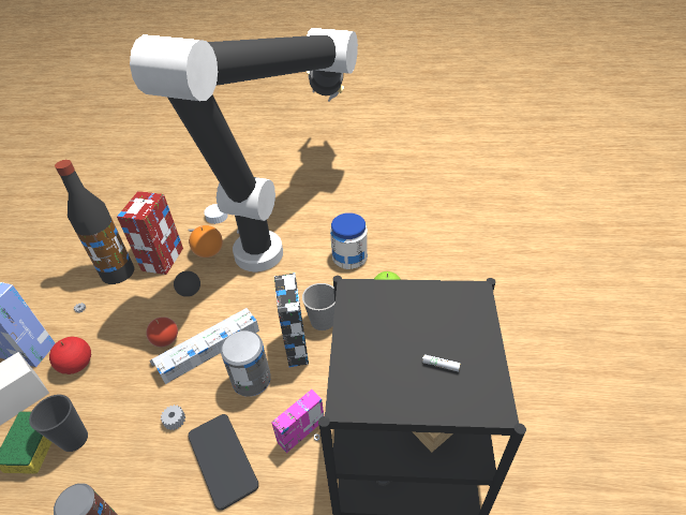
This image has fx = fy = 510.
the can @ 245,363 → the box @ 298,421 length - 5.2 in
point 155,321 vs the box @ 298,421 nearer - the box @ 298,421
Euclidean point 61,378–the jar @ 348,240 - 24.8 in
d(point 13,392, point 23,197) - 28.1 in
